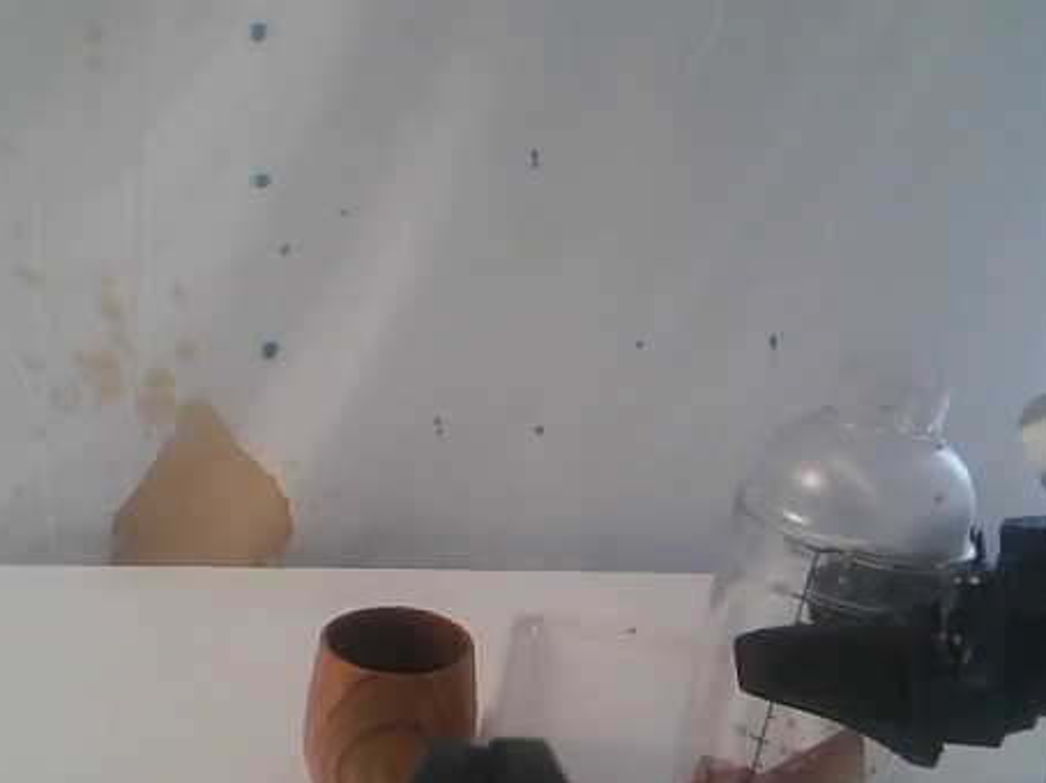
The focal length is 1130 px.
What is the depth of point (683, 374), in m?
0.649
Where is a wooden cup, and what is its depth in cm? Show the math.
Position in the image: (395, 712)
Edges: (305, 717), (475, 717)
Apparent size = 475 - 305 = 170 px
Actual size ~ 6.2 cm
Depth = focal length * actual size / apparent size = 1130 * 6.2 / 170 = 41.2 cm
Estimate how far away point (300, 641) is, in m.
0.553
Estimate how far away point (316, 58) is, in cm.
55.6
